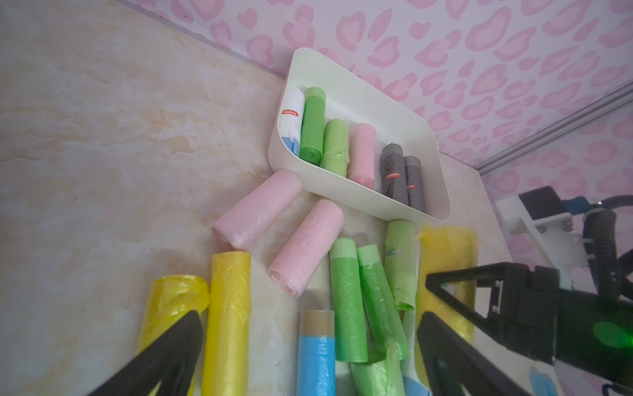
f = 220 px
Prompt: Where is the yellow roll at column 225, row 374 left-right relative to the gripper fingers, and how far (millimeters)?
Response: 77 millimeters to the left

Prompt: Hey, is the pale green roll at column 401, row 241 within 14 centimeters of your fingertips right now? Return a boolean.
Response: False

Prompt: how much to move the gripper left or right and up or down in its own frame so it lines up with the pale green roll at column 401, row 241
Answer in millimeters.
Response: 156 millimeters to the right and 145 millimeters down

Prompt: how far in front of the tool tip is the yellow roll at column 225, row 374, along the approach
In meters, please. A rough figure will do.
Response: 0.05 meters

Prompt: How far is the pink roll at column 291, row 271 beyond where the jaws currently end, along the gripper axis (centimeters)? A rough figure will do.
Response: 14 centimeters

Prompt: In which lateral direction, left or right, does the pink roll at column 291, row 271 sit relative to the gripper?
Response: Left

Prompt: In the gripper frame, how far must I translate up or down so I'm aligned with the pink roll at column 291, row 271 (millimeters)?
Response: 105 millimeters down

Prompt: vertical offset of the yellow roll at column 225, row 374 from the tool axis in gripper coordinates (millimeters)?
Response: 138 millimeters down

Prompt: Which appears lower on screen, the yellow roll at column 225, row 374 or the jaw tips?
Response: The yellow roll at column 225, row 374

